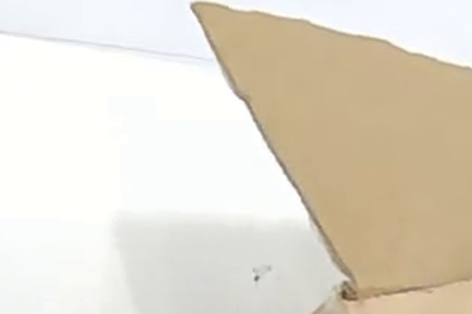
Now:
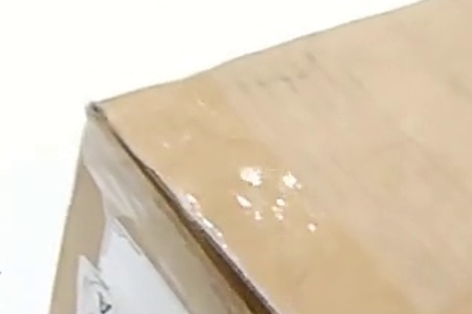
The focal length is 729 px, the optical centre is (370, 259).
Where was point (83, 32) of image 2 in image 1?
[241, 194]
